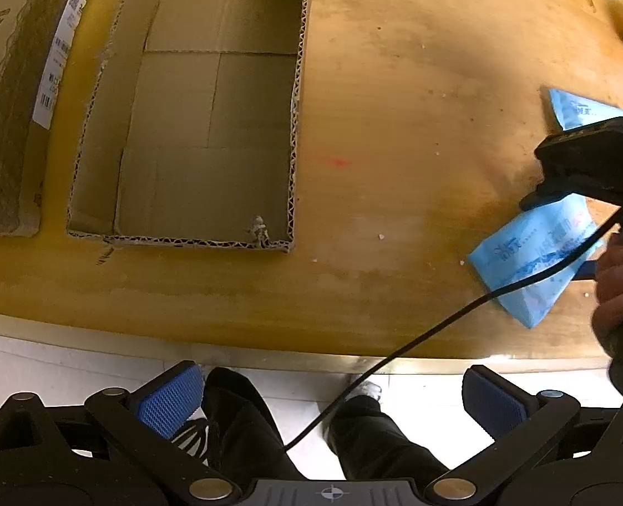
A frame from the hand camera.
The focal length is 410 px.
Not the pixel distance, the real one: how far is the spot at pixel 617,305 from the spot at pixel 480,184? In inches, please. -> approximately 6.7 in
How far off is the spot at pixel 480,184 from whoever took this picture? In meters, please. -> approximately 0.301 m
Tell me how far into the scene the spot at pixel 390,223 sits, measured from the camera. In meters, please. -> approximately 0.292 m
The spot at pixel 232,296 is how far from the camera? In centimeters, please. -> approximately 27.8 cm
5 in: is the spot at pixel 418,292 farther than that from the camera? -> yes
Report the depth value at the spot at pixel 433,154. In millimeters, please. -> approximately 299 mm
